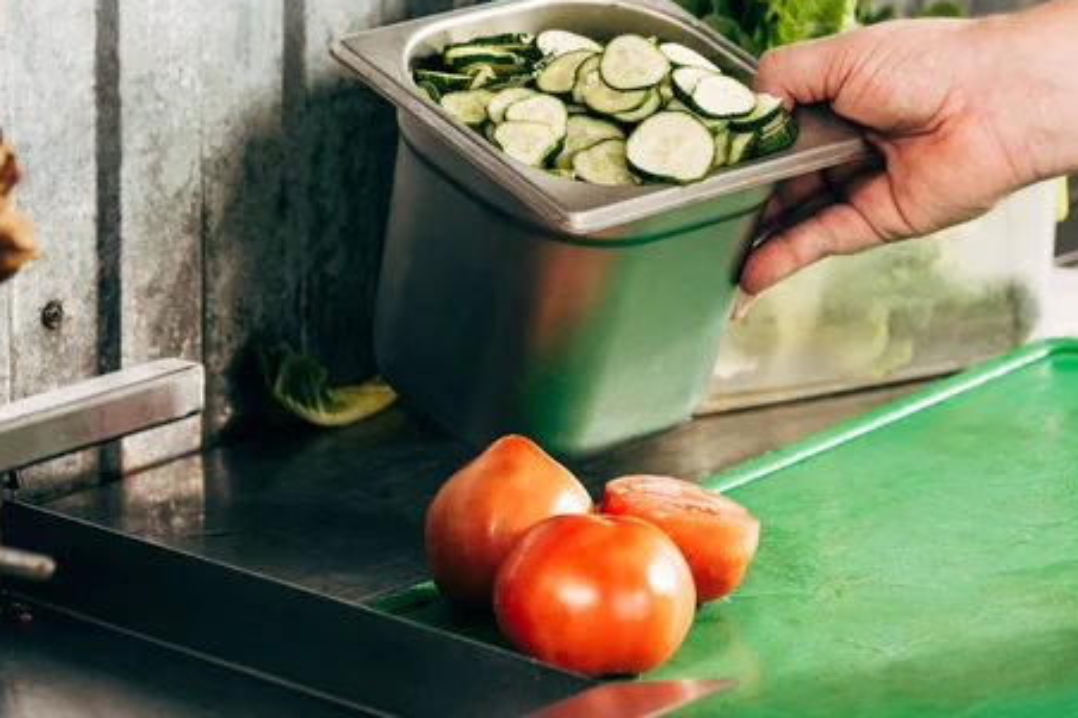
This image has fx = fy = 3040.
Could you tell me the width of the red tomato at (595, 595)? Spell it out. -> Seventy-one millimetres.
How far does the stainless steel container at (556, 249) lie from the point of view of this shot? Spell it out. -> One thousand one hundred ninety-three millimetres.
